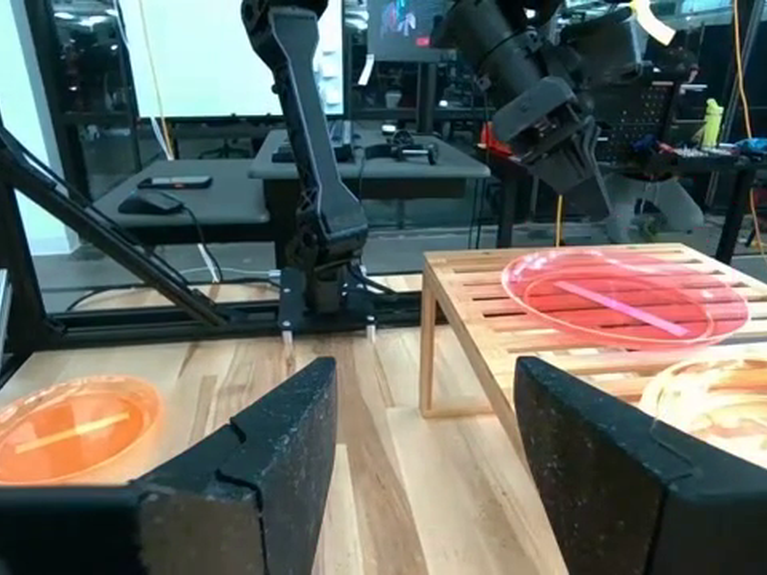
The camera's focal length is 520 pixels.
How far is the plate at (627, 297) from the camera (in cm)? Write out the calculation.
True size ≈ 15.7 cm
Edges: (507, 293), (746, 307)
Size in pixels = √((746 − 507)² + (307 − 293)²) = 239 px
Distance from the camera = focal length × true size / size in pixels = 520 × 15.7 / 239 = 34.2 cm
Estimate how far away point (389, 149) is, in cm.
106.0
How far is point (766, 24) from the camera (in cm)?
348.7
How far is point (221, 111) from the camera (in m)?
2.89
